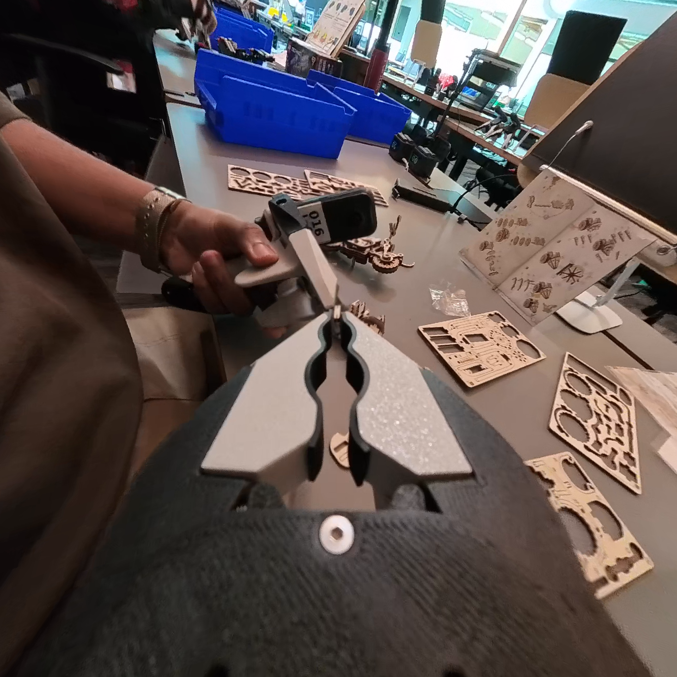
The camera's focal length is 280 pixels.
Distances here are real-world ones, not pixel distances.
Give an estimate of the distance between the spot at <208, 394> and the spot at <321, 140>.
They're about 0.611 meters apart.
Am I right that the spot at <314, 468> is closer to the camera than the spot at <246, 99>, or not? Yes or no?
yes
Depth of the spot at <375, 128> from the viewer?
Its depth is about 0.904 meters.
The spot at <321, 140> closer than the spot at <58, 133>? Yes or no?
yes
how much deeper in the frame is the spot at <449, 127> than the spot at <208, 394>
Close to 1.786 meters.
